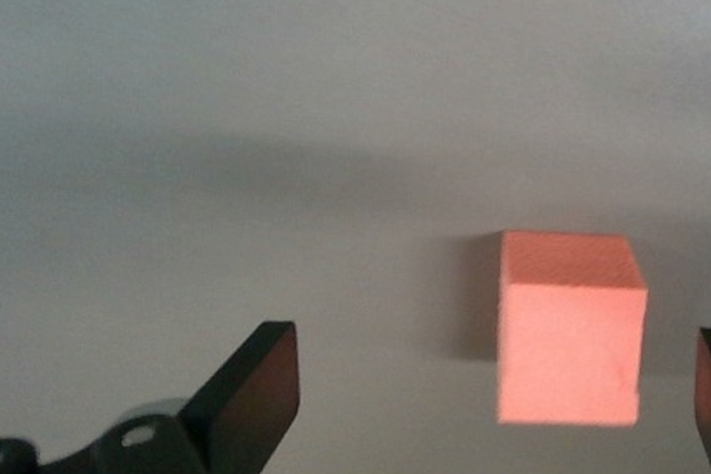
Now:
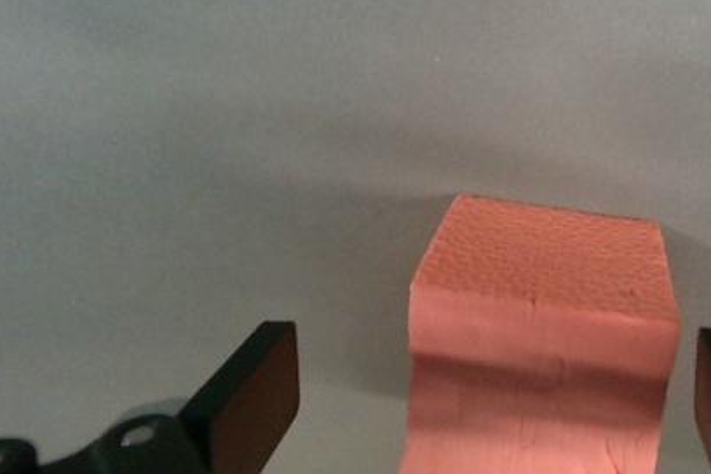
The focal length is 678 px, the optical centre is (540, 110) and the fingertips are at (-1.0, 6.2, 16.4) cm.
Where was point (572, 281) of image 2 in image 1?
[588, 273]
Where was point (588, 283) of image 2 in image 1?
[596, 273]
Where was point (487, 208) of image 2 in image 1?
[527, 237]
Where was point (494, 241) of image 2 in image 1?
[539, 256]
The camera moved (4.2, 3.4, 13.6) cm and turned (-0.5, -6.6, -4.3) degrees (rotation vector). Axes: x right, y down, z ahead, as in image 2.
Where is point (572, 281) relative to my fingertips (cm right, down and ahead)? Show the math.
In image 1: (588, 273)
Lens distortion: small
With the camera's turn undone = (588, 273) rotated by (0.5, 6.6, 4.3) degrees = (655, 275)
Shift in x = 655 - 572 = 83 px
Pixels from centre = 655 - 540 = 115 px
Depth = (focal length * move right - pixels from centre * move ahead) / shift = (678 * 4.2 - 115 * 13.6) / 83 = (2847.6 - 1564) / 83 = 1283.6 / 83 = 15.5 cm
Right of the camera = (x - centre x) * depth / focal length = (572 - 540) * 15.5 / 678 = 0.7 cm
Down from the camera = (y - centre y) * depth / focal length = (281 - 110) * 15.5 / 678 = 3.9 cm
From the fingertips = (right, down, depth) - fingertips = (0.7, 3.9, 15.5) - (-1.0, 6.2, 16.4) = (1.7, -2.3, -0.9) cm
If I closed now, would that point be between the fingertips? no
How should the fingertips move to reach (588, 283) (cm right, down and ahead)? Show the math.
In image 1: (596, 273)
Lens distortion: small
With the camera's turn undone = (596, 273) rotated by (0.5, 6.6, 4.3) degrees = (663, 276)
Shift in x = 663 - 588 = 75 px
Pixels from centre = 663 - 540 = 123 px
Depth = (focal length * move right - pixels from centre * move ahead) / shift = (678 * 4.2 - 123 * 13.6) / 75 = (2847.6 - 1672.8) / 75 = 1174.8 / 75 = 15.7 cm
Right of the camera = (x - centre x) * depth / focal length = (588 - 540) * 15.7 / 678 = 1.1 cm
Down from the camera = (y - centre y) * depth / focal length = (283 - 110) * 15.7 / 678 = 4.0 cm
From the fingertips = (right, down, depth) - fingertips = (1.1, 4.0, 15.7) - (-1.0, 6.2, 16.4) = (2.1, -2.2, -0.7) cm
If I closed now, would that point be between the fingertips? no
